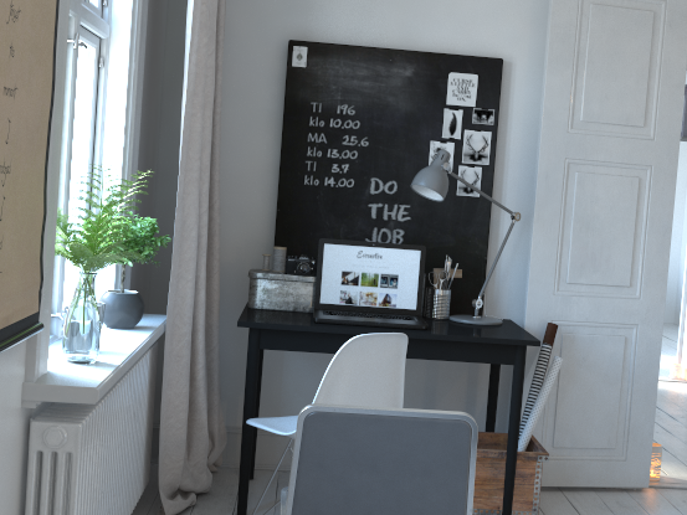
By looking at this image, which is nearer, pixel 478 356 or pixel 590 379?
pixel 478 356

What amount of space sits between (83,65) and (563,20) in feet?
6.84

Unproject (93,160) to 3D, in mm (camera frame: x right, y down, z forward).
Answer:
(-886, -345, 3974)

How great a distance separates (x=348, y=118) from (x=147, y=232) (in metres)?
1.35

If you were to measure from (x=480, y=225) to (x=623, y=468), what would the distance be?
4.23 ft

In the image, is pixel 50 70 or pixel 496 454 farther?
pixel 496 454

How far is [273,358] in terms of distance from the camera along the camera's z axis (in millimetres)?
4966

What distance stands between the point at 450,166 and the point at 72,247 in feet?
6.16

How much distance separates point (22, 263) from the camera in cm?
257

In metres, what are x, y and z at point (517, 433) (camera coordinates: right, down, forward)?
(0.68, 0.69, 4.27)

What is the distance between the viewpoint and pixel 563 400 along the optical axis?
4.87 meters

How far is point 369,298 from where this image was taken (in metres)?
4.57

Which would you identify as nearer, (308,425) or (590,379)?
(308,425)

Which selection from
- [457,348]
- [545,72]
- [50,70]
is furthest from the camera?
[545,72]

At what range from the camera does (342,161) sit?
4.85 meters

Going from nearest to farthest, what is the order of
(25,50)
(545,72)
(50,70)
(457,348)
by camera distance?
(25,50), (50,70), (457,348), (545,72)

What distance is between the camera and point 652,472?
5135mm

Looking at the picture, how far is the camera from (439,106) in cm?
485

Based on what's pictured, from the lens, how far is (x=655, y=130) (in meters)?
4.85

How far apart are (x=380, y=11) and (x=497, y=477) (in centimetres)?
208

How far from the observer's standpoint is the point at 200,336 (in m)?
4.24

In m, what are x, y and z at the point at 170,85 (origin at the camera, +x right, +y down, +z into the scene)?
(-0.75, -0.76, 4.86)

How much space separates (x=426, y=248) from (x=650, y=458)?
4.63 feet
